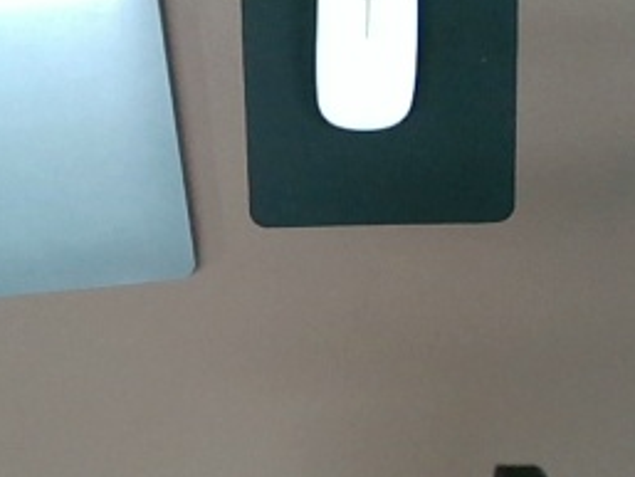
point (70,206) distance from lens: 23 in
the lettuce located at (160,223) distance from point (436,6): Can't see any lettuce
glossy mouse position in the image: (361,33)
